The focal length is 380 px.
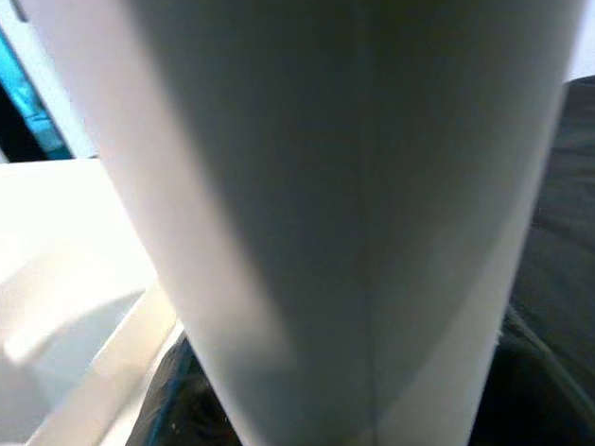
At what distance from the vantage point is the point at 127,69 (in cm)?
4.2

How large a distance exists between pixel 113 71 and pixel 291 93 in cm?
2.1

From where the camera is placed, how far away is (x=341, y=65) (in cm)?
3.8

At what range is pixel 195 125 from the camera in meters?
0.042

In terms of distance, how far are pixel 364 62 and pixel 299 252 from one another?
0.89 inches

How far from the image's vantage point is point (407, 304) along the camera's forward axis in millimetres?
51

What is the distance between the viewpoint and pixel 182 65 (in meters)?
0.040

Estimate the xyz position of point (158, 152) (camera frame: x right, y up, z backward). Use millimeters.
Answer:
(-17, 8, -46)

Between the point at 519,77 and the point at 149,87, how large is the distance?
2.20 inches

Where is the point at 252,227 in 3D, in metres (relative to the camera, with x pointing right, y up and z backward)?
(-0.005, -0.001, -0.046)

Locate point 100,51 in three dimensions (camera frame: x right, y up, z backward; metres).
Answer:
(-0.022, 0.019, -0.042)

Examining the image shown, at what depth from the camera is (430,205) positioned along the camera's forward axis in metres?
0.046

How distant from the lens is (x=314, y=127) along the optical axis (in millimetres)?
40

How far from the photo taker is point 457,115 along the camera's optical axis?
0.043m

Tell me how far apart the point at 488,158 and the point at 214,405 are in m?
0.056

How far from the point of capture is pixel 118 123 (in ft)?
0.153

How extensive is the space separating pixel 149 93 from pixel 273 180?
0.017 m

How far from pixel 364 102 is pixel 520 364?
0.051 metres
